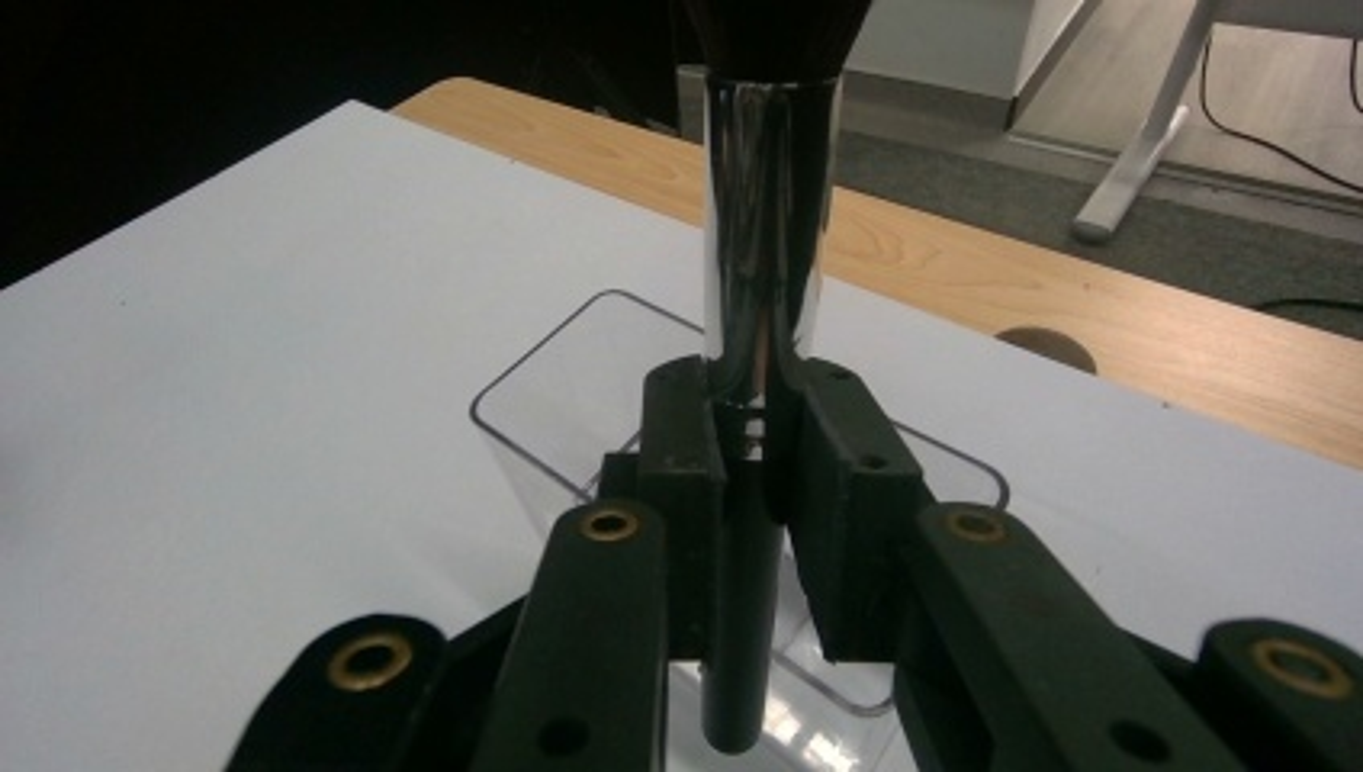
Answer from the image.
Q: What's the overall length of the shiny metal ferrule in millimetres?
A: 36 millimetres
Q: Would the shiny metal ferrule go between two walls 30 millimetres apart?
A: yes
